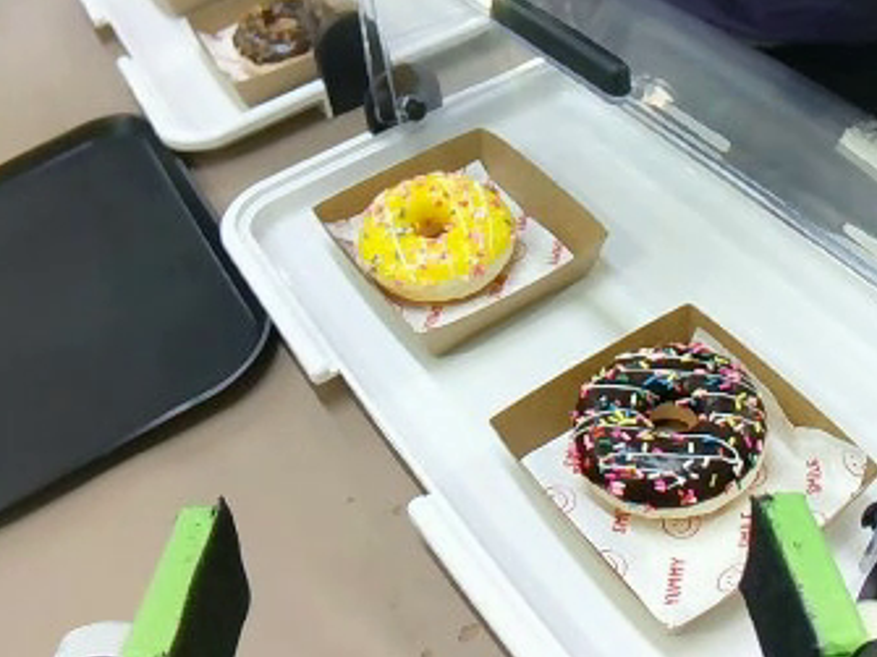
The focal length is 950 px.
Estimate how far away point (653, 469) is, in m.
0.41
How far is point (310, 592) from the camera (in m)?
0.42
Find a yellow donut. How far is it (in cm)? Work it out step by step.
Position in the image: (438, 234)
Edges: (357, 238), (514, 238)
Span in the image = 514 - 357 = 157 px
Actual span: about 9.3 cm
Distance from the camera = focal length * actual span / span in the image = 950 * 9.3 / 157 = 56.3 cm
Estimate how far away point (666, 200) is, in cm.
61.0
